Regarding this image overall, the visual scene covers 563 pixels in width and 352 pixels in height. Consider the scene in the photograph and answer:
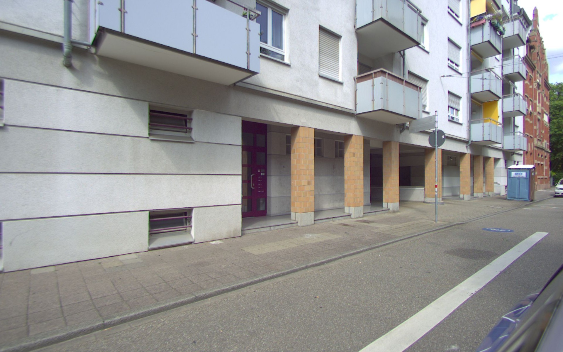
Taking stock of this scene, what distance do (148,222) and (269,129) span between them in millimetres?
4879

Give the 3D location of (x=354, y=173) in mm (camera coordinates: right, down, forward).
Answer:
(2635, 27, 10046)

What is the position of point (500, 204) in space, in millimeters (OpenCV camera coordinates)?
(11779, 1642, 15404)

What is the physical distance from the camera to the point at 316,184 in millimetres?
10743

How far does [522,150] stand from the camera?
26383mm

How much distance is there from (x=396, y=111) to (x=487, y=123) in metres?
10.9

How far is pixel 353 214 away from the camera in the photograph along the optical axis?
1004cm

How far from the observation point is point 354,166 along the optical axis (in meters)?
10.1

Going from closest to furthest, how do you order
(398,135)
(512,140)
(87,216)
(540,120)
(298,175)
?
(87,216), (298,175), (398,135), (512,140), (540,120)

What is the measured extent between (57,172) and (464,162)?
1974cm

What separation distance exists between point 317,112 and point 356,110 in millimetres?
1900

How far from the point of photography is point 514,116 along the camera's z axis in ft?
81.4

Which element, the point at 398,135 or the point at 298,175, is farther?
the point at 398,135

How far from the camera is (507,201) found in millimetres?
17044

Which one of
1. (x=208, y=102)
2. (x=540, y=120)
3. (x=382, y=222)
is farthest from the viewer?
(x=540, y=120)

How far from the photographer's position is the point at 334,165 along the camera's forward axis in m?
11.4

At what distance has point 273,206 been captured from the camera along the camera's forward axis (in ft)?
30.9

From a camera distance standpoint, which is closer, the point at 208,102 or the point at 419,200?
the point at 208,102

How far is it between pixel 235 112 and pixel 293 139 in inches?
88.9

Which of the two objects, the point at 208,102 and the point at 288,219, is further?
the point at 288,219

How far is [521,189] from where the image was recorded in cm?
1814

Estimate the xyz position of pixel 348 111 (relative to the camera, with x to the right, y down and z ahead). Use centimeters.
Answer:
(237, -196, 976)

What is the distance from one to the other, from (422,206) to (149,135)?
12061 mm
